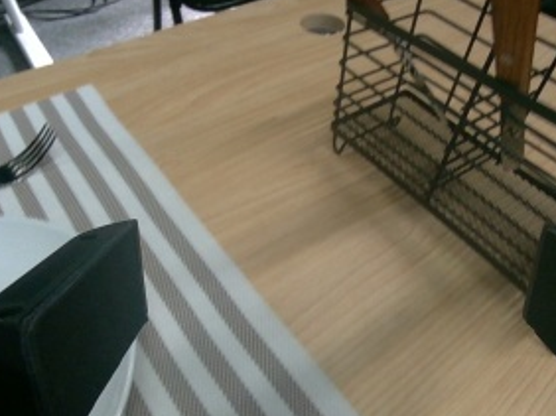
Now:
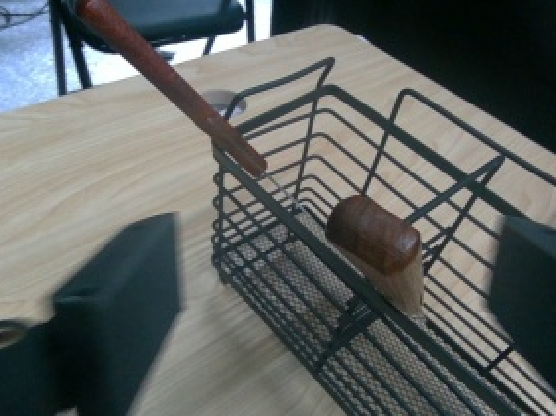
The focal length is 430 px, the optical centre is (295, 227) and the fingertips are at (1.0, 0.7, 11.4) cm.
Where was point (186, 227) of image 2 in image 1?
[303, 114]
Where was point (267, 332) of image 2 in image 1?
[379, 187]
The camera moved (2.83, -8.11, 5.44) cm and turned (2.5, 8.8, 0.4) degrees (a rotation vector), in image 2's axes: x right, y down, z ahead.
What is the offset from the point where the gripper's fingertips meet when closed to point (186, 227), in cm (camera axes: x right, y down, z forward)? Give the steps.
Same point in image 1: (303, 114)
Lens distortion: small
Corrected for the turn = (303, 114) rotated by (-2.5, -8.8, -0.4) degrees = (236, 133)
Disparity in y = 133 − 227 = -94 px
Pixels from centre = 133 − 227 = -94 px
Depth = (focal length × move down − pixels from centre × move ahead) ÷ disparity = (430 × (-8.11) − (-94) × 5.44) ÷ (-94) = (-3487.3 − (-511.36)) ÷ (-94) = -2975.94 ÷ (-94) = 31.7 cm
Right of the camera = (x − centre x) × depth ÷ focal length = (186 − 295) × 31.7 ÷ 430 = -8.0 cm
Down from the camera = (y − centre y) × depth ÷ focal length = (227 − 227) × 31.7 ÷ 430 = 0.0 cm
From the fingertips = (right, down, depth) − fingertips = (-8.0, 0.0, 31.7) − (1.0, 0.7, 11.4) = (-9.0, -0.7, 20.3) cm
Between the fingers? no
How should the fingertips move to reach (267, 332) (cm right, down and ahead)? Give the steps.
Same point in image 1: (379, 187)
Lens distortion: small
Corrected for the turn = (379, 187) rotated by (-2.5, -8.8, -0.4) degrees = (312, 206)
Disparity in y = 206 − 332 = -126 px
Pixels from centre = 206 − 227 = -21 px
Depth = (focal length × move down − pixels from centre × move ahead) ÷ disparity = (430 × (-8.11) − (-21) × 5.44) ÷ (-126) = (-3487.3 − (-114.24)) ÷ (-126) = -3373.06 ÷ (-126) = 26.8 cm
Right of the camera = (x − centre x) × depth ÷ focal length = (267 − 295) × 26.8 ÷ 430 = -1.7 cm
Down from the camera = (y − centre y) × depth ÷ focal length = (332 − 227) × 26.8 ÷ 430 = 6.5 cm
From the fingertips = (right, down, depth) − fingertips = (-1.7, 6.5, 26.8) − (1.0, 0.7, 11.4) = (-2.7, 5.8, 15.4) cm
Between the fingers? no
